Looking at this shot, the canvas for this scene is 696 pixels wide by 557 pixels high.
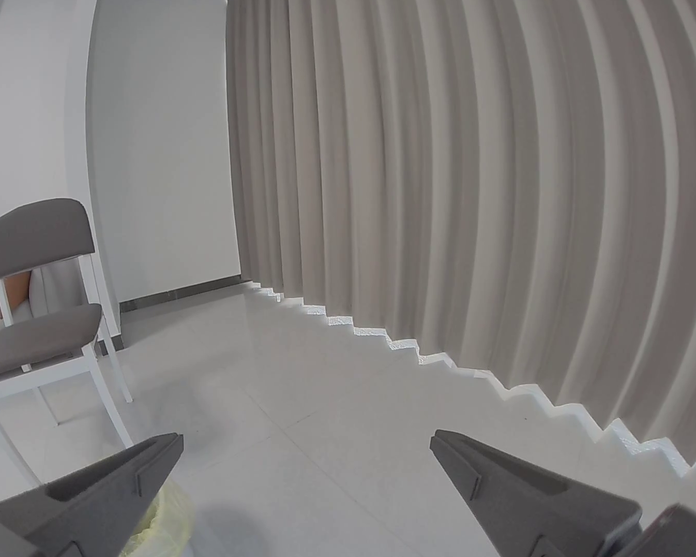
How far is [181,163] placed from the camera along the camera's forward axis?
185.1 centimetres

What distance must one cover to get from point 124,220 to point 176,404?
1603mm

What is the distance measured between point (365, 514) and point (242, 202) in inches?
89.57

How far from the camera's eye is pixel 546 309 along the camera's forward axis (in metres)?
0.819

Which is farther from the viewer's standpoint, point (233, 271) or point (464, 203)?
point (233, 271)

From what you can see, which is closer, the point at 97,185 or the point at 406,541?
the point at 406,541

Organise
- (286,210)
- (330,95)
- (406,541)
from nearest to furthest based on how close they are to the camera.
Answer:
(406,541)
(330,95)
(286,210)

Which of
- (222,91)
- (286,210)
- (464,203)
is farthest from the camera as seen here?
(222,91)

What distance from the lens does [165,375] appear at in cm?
97.8

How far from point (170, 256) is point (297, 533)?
2.129 m

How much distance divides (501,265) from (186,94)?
252.4 centimetres

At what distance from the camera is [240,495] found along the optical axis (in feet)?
1.676

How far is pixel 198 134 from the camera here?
1.911 metres

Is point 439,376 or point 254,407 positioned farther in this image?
point 439,376

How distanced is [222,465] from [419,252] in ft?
3.589

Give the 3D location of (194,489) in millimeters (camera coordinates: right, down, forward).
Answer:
(-384, 549, 498)

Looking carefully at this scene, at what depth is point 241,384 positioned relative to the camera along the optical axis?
966mm

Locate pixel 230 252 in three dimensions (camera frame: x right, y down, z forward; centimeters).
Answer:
(-106.1, -25.2, 229.0)

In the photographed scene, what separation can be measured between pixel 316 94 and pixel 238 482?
72.47 inches

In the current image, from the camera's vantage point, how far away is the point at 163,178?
1.768 metres

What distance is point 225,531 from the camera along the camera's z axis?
0.408 meters

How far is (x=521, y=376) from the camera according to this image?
2.912 ft

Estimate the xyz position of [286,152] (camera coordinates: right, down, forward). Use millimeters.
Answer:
(-376, -819, 1637)
